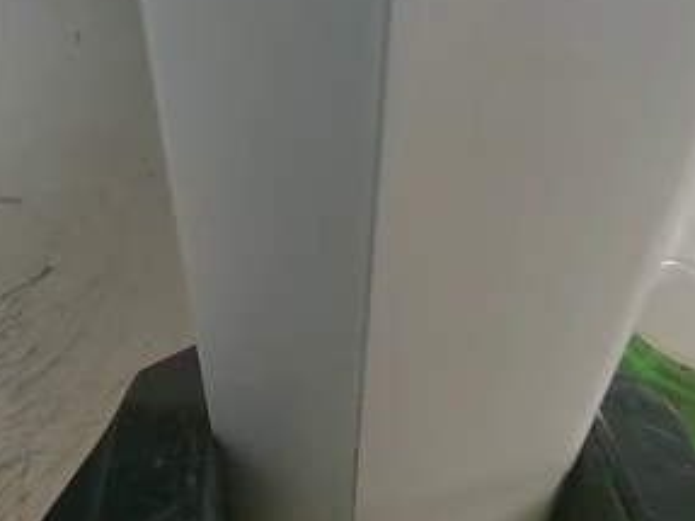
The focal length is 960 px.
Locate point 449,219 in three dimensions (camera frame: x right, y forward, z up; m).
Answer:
(0.006, 0.054, 0.002)

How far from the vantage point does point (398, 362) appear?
0.198 ft

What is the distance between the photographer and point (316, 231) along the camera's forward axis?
0.06 m

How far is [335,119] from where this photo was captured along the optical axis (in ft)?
0.17

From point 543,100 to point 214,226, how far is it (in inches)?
0.81

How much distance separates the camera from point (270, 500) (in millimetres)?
73

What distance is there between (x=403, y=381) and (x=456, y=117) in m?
0.02

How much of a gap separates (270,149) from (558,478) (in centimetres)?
3.5

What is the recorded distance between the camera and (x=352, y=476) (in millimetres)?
68

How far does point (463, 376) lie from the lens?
0.06m

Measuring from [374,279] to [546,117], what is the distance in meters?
0.01

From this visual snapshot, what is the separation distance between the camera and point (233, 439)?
0.230 ft

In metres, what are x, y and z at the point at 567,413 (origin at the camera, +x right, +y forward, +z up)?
(0.015, 0.066, -0.011)

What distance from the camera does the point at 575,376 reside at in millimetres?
64

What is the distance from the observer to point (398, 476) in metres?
0.07

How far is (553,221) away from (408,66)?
0.01 m

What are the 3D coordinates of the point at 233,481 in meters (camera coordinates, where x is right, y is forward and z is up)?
(-0.009, 0.073, -0.017)
